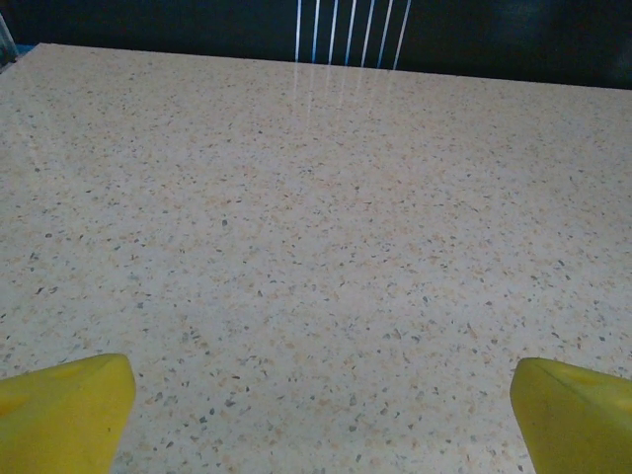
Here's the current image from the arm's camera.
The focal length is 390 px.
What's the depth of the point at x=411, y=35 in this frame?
0.415 metres

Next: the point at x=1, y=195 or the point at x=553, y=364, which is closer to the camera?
The point at x=553, y=364

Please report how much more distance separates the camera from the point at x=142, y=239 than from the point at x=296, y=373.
0.048 metres

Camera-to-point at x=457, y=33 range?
0.414 metres

